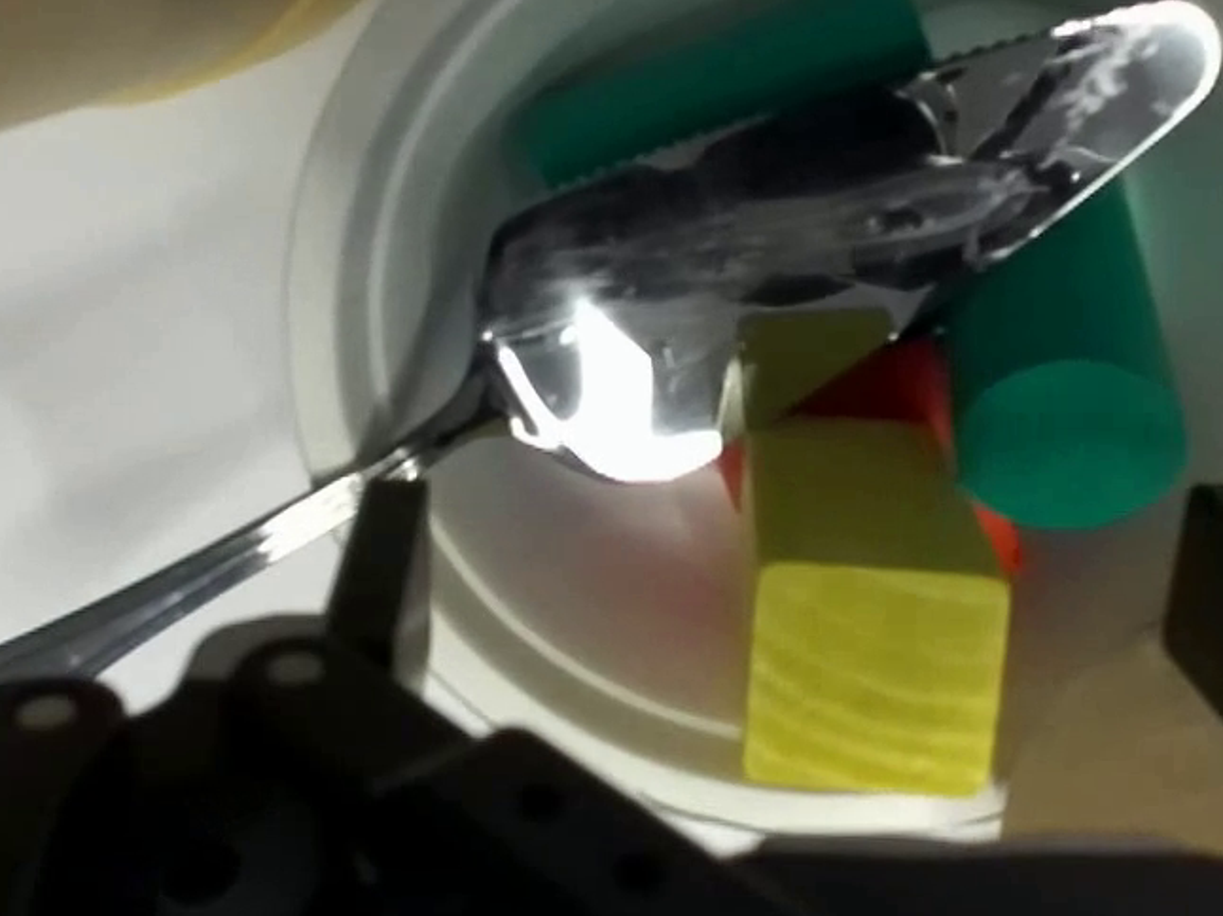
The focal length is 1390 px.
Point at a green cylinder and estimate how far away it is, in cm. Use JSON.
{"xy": [1064, 398], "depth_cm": 17.9}
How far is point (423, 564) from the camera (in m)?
0.148
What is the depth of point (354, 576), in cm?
13.2
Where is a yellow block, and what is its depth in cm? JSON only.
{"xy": [879, 610], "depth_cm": 16.1}
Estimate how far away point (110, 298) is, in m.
0.267
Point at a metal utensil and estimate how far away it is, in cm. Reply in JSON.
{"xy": [847, 203], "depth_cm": 19.4}
